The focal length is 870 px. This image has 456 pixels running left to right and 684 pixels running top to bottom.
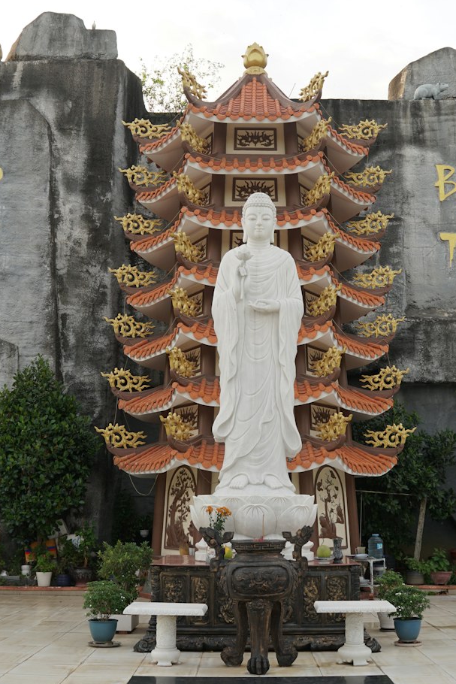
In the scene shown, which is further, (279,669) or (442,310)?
(442,310)

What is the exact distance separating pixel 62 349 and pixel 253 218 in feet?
25.0

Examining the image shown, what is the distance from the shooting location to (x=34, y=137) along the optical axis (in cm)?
1648

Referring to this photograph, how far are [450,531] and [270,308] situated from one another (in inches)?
343

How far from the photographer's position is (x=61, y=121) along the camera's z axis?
655 inches

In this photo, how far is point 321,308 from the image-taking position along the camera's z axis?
12.2m

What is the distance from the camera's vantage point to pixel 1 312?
1573 cm

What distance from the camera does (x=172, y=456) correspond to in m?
11.8

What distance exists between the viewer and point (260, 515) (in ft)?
26.3

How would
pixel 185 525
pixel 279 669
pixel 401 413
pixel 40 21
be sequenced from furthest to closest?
pixel 40 21
pixel 401 413
pixel 185 525
pixel 279 669

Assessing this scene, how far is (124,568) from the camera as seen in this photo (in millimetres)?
9735

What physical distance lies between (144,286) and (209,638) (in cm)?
666

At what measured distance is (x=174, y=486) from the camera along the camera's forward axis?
12.6 m

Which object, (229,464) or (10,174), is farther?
(10,174)

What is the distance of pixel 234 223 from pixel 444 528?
7064mm

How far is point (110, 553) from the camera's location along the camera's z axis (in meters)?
10.0

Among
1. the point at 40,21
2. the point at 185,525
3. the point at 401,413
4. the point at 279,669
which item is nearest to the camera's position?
the point at 279,669

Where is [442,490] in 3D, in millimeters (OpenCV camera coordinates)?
(3689, 2549, 14924)

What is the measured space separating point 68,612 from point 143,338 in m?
4.87

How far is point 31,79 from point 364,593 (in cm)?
1157

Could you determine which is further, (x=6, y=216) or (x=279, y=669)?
(x=6, y=216)

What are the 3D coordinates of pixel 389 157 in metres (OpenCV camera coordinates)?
(3.25, -3.72, 17.21)

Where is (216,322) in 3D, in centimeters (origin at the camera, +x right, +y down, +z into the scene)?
(-11, -20, 879)
